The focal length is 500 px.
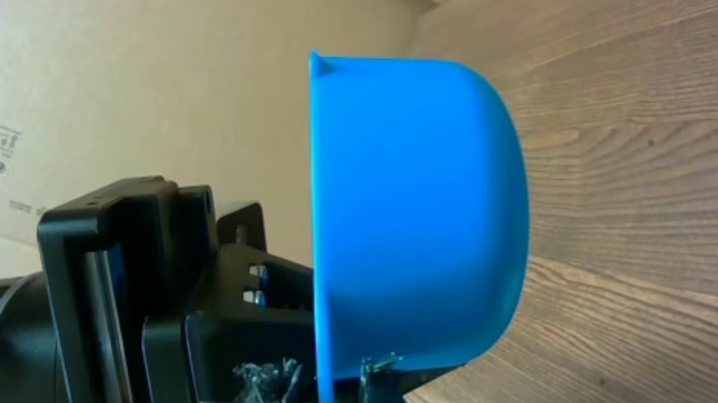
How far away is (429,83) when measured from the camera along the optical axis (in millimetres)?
107

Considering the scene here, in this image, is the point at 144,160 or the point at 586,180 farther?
the point at 144,160

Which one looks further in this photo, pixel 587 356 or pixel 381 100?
pixel 587 356

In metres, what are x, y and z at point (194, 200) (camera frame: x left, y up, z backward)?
(0.046, 0.000, -0.138)

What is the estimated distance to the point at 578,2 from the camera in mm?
517

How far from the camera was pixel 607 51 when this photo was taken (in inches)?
18.09

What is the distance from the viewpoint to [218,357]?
0.101 metres

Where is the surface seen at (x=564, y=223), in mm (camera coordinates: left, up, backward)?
(-175, -19, -437)

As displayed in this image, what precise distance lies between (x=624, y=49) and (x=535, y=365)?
0.279m

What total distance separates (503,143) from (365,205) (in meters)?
0.032

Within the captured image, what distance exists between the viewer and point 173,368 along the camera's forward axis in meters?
0.098

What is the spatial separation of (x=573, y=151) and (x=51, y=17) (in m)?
0.693

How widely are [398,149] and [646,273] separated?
0.325 m

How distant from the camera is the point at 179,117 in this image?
0.748 metres

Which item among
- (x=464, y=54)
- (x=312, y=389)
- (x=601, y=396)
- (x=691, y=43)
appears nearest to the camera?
(x=312, y=389)

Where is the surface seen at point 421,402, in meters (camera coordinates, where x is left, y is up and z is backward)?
(-0.065, -0.212, -0.527)

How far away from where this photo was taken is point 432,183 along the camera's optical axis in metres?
0.099

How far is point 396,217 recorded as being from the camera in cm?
9.7

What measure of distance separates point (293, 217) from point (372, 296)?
742mm

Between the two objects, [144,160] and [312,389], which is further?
[144,160]

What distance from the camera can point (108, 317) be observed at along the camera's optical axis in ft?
0.327

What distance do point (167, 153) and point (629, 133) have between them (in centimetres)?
61.1

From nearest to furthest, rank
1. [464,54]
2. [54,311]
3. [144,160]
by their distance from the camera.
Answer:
[54,311] → [464,54] → [144,160]
